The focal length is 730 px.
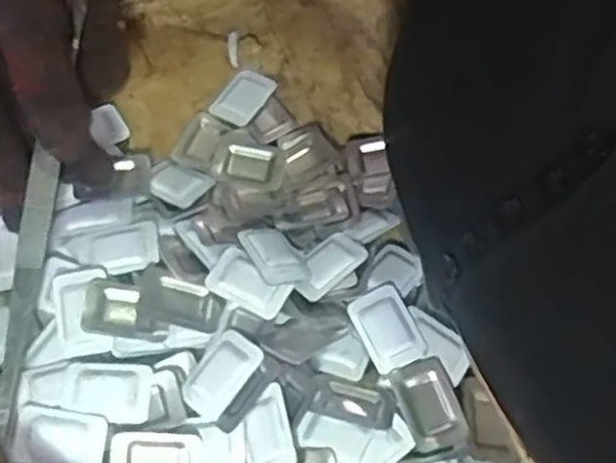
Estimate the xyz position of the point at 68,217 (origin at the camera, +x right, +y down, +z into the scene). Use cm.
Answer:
(-12.3, -0.7, 37.9)

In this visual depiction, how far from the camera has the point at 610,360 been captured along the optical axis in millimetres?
247

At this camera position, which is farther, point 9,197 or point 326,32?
point 326,32

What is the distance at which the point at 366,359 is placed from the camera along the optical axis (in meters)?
0.357

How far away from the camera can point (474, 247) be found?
28.5 centimetres

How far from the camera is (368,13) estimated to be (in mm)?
456

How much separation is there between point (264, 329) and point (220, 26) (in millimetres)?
207

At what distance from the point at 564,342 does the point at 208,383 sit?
0.546 ft

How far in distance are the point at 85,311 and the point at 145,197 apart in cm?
7.6

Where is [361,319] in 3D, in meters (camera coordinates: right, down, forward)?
(0.026, 0.043, 0.359)

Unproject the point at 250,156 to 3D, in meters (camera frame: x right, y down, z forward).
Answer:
(-0.032, -0.042, 0.406)

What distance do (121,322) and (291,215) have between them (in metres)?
0.106

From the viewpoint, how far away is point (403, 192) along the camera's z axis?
0.329 m

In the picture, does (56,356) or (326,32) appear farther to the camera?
(326,32)

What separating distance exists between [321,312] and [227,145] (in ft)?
0.376

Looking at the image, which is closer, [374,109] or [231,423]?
[231,423]

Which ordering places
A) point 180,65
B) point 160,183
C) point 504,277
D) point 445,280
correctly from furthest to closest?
point 180,65
point 160,183
point 445,280
point 504,277

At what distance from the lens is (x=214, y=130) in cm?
41.9

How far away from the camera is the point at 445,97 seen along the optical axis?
0.289 metres

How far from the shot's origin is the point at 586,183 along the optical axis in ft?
0.781

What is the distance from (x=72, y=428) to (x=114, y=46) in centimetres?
23.0

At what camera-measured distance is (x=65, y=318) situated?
35.4cm

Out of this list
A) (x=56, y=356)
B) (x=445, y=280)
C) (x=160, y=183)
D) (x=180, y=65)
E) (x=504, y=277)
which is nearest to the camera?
(x=504, y=277)
